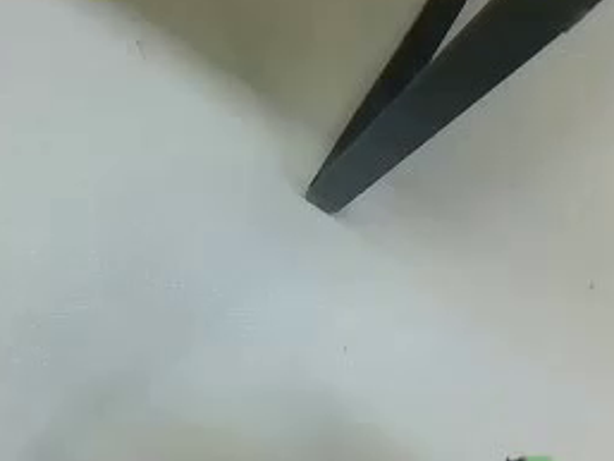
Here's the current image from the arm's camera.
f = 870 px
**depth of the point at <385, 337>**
It's about 0.239 m away.

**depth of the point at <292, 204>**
It's about 0.241 m away.

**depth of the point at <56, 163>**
It's about 0.230 m away.

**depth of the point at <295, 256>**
It's about 0.238 m away.

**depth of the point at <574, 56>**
It's about 0.268 m away.

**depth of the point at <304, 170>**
It's about 0.242 m away.

